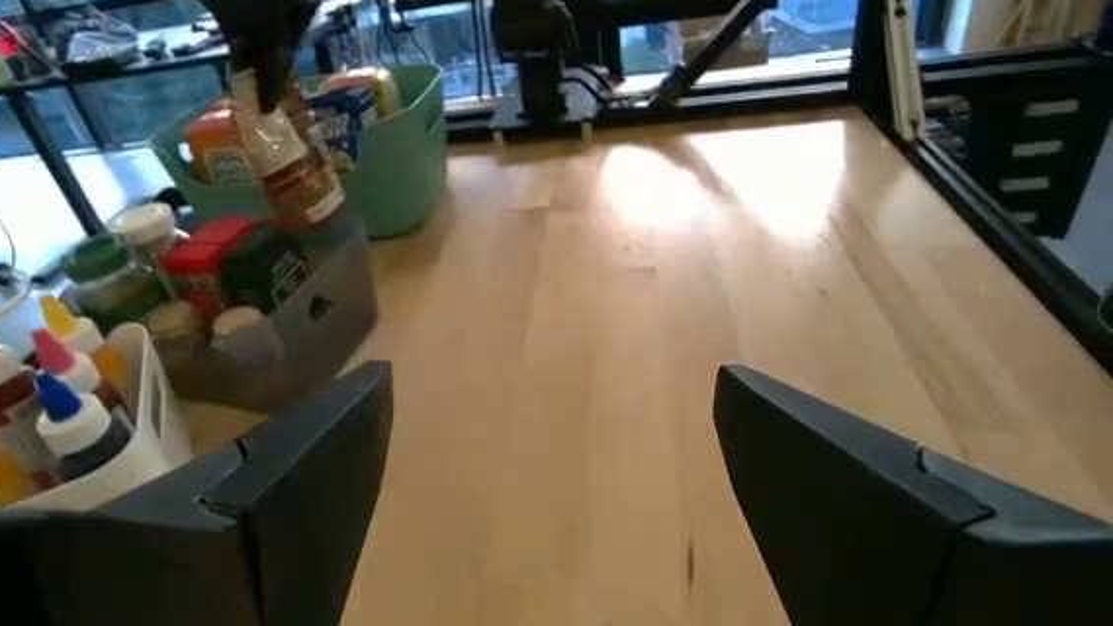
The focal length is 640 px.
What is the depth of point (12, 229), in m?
3.141
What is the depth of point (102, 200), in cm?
329.8
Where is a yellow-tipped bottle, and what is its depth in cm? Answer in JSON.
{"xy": [77, 331], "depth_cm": 36.6}
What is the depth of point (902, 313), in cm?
40.9
